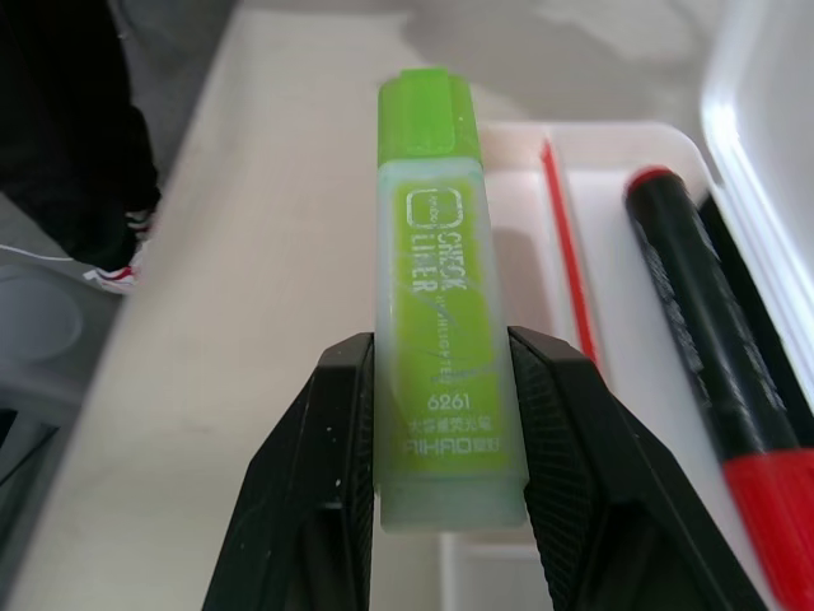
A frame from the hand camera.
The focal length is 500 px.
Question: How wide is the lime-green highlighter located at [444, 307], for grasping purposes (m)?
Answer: Around 0.023 meters

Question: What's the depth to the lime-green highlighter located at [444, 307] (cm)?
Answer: Around 9.1 centimeters

